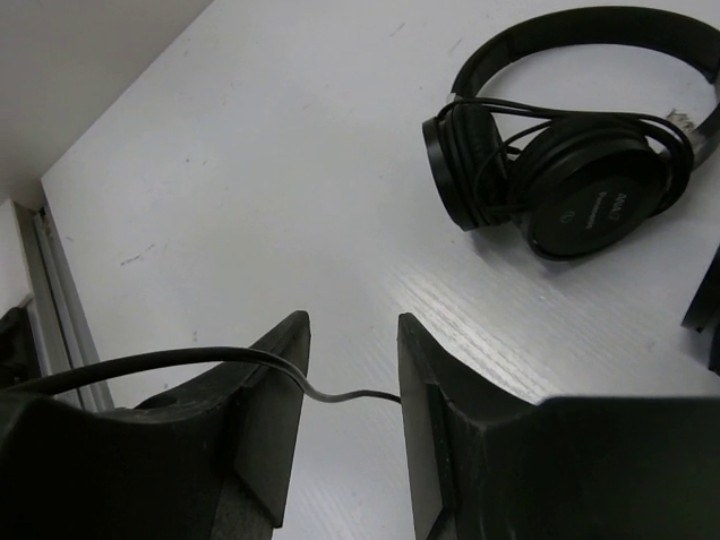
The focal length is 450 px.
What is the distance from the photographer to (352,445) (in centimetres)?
24.3

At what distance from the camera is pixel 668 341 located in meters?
0.20

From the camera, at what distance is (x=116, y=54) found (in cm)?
52.8

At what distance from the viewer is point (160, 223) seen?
1.334 ft

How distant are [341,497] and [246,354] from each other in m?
0.17

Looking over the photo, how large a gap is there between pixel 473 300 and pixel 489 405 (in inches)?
7.06

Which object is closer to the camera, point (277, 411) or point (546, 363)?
point (277, 411)

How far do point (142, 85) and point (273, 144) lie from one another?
275 millimetres

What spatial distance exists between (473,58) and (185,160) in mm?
287

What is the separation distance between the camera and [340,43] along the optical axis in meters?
0.40

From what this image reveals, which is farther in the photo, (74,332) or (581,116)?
(74,332)

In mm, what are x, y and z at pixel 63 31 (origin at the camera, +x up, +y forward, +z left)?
(264, 490, 327)

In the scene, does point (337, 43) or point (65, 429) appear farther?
point (337, 43)

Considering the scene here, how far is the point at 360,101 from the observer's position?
356 mm

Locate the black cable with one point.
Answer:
(168, 360)

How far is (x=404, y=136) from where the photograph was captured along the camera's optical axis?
1.048ft

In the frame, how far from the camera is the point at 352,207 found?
0.31m

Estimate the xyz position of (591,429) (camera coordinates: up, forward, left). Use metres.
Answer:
(-0.012, 0.032, -0.017)
